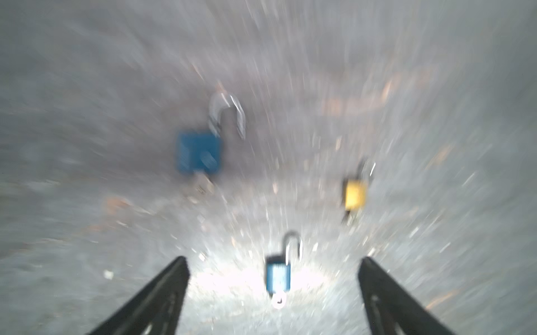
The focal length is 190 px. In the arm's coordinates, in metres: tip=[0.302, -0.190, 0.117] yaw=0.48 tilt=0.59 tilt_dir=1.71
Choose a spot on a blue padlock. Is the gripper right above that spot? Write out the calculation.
Blue padlock: pixel (278, 265)
Going straight down, the gripper lands at: (248, 223)
Offset right in the image ~ 0.032 m
Offset up in the image ~ -0.042 m
Image right, in the arm's axes = (cos(yaw), sin(yaw)) = (cos(0.48), sin(0.48)) = (0.887, 0.462)
Image up, in the arm's axes = (-sin(yaw), cos(yaw)) = (-0.462, 0.887)
Move = offset right * image right + offset up * image up = 0.032 * (0.887, 0.462) + (-0.042) * (-0.462, 0.887) = (0.048, -0.022) m
New position = tip + move = (0.302, -0.190) + (0.048, -0.022) = (0.350, -0.212) m
Length of the move = sqrt(0.048**2 + (-0.022)**2) = 0.053 m
Lined up (within 0.02 m)? 0.053 >= 0.02, so no
